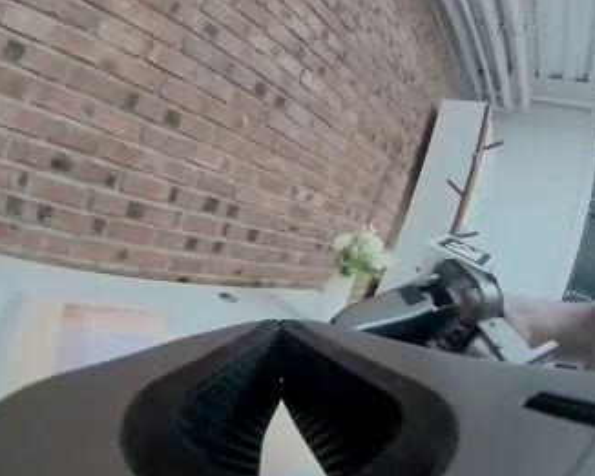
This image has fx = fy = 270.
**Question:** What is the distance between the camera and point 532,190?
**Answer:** ~1974mm

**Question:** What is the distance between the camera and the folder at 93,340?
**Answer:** ~379mm

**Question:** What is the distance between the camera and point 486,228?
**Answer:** ~2181mm

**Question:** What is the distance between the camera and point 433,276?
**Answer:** ~239mm

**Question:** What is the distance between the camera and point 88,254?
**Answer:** ~541mm

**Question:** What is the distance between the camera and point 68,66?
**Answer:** ~364mm

